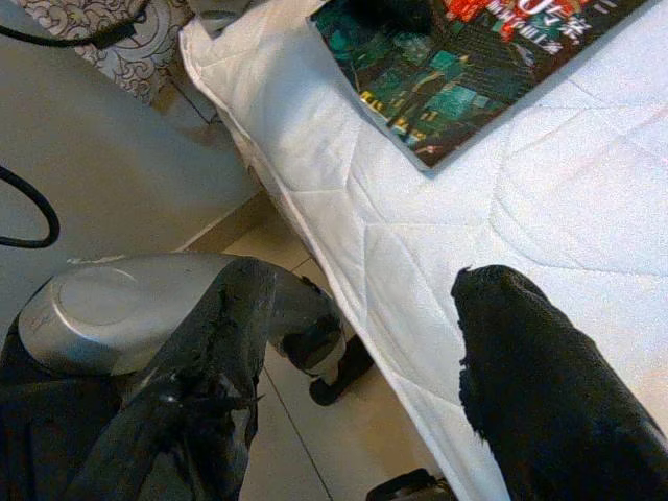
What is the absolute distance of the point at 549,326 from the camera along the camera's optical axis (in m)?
0.073

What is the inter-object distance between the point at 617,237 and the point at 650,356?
5.5 centimetres

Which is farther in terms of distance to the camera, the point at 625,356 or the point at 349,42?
the point at 349,42

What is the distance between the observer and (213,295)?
0.081m

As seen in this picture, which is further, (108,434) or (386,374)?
(386,374)

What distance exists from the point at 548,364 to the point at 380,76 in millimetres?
268

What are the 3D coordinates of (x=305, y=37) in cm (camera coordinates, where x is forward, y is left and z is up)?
(35.6, 2.4, 17.9)

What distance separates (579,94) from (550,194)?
64 millimetres

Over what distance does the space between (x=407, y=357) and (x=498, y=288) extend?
0.162m

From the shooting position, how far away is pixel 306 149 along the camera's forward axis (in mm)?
328

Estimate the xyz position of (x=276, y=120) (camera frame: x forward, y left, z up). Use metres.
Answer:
(0.359, 0.050, 0.108)

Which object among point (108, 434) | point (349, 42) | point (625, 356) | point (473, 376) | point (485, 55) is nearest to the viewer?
point (108, 434)

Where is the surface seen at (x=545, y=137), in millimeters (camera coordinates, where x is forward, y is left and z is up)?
(231, -117, 61)

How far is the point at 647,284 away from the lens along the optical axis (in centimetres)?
18.4

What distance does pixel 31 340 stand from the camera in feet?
1.019

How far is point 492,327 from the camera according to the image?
0.274 feet

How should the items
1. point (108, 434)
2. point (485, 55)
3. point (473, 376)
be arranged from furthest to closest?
point (485, 55), point (473, 376), point (108, 434)

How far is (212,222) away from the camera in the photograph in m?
0.927

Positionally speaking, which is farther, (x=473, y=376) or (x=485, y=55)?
(x=485, y=55)

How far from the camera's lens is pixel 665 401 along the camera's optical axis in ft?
0.554

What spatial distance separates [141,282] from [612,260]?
0.329m

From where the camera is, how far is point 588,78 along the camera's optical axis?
234mm
